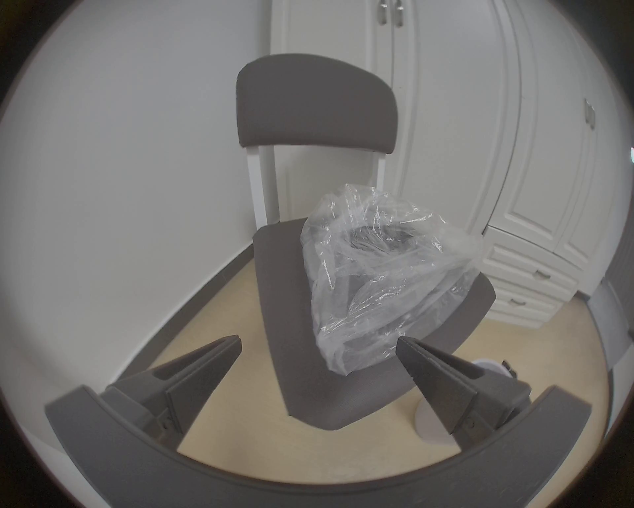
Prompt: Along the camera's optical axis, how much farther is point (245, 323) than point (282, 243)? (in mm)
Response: about 319 mm

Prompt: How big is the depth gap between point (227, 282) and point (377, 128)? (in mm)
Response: about 464 mm

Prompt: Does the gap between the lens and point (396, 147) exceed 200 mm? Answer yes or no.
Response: yes

